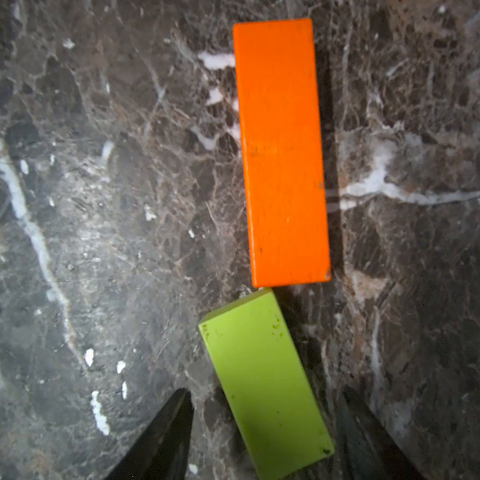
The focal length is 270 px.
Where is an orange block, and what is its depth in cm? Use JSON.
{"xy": [272, 45], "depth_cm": 9.6}
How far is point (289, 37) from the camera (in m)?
0.096
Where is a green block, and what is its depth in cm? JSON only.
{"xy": [245, 334], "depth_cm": 9.7}
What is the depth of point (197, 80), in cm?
11.0
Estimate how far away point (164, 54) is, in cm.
10.9
